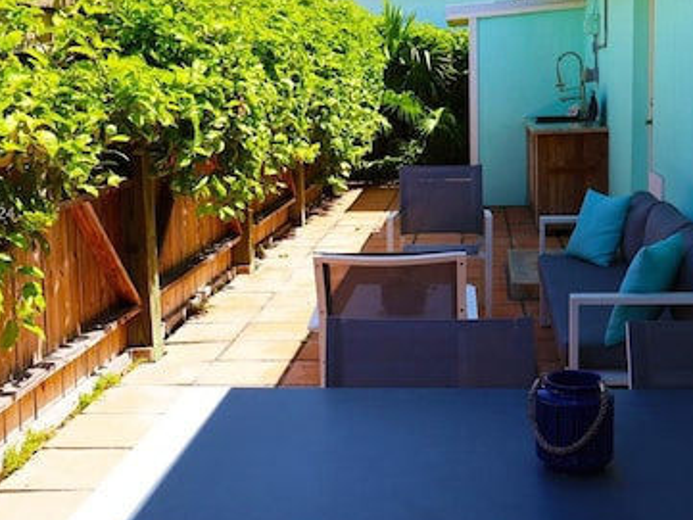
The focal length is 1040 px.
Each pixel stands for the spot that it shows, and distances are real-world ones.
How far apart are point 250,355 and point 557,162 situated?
14.6 ft

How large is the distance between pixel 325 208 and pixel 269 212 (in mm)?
2349

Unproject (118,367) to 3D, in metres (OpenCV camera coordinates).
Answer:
(-1.18, 0.55, 5.46)

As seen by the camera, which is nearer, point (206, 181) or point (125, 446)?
point (125, 446)

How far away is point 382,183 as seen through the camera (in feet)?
43.0

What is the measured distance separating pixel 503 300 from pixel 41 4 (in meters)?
3.57

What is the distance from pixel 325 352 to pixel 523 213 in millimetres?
7877

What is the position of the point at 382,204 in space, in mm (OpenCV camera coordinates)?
(405, -618, 11516)

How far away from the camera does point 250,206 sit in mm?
8060

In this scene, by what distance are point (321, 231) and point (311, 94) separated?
227cm

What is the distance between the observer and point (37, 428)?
177 inches

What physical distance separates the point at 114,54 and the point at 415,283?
1872 mm

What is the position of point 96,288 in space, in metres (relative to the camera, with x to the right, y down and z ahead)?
(-1.26, 0.14, 5.33)

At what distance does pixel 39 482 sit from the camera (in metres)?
4.08

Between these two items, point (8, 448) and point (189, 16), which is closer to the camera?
point (8, 448)

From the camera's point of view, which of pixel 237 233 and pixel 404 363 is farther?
pixel 237 233

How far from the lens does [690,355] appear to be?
2.59 metres

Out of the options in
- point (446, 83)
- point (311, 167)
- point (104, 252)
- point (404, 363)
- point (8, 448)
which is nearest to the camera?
point (404, 363)

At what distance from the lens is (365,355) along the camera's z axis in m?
2.76

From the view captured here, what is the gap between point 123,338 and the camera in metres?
5.68

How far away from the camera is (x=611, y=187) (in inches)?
360

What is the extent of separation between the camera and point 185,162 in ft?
17.9

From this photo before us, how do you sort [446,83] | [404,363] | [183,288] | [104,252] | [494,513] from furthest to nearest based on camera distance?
[446,83], [183,288], [104,252], [404,363], [494,513]
